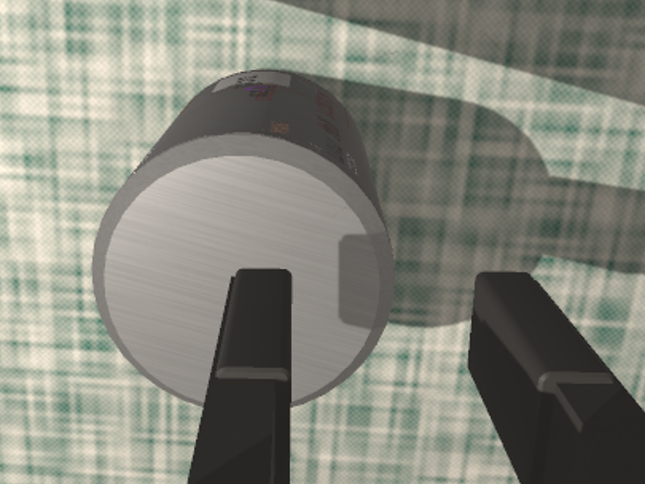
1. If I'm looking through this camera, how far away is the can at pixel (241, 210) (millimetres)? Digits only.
180
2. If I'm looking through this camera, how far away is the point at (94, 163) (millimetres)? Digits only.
288
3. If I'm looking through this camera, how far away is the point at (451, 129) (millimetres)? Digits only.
286
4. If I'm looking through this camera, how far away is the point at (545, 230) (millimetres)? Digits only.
300
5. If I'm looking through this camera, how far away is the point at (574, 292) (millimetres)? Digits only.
309
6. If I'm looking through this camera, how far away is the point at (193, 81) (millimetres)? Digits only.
278
